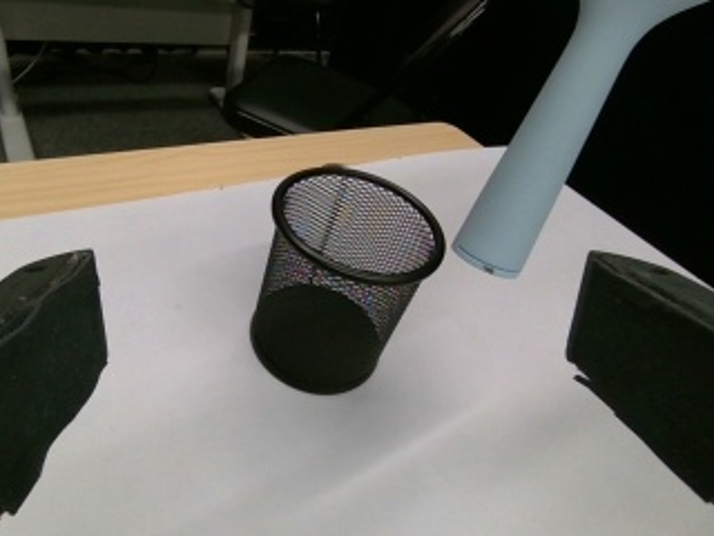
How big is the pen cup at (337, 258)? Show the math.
Physical size ≈ 12.7 cm
Edge pixels: (269, 370), (385, 182)
Size in the image = √((385 - 269)² + (370 - 182)²) = 221 px
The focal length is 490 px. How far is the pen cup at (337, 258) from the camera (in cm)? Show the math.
Distance = focal length × physical size / size in the image = 490 × 12.7 / 221 = 28.2 cm
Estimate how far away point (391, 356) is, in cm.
31.4
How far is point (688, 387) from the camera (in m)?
0.069
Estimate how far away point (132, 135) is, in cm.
159.0
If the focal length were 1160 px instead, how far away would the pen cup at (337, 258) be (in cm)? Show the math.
Distance = focal length × physical size / size in the image = 1160 × 12.7 / 221 = 66.7 cm
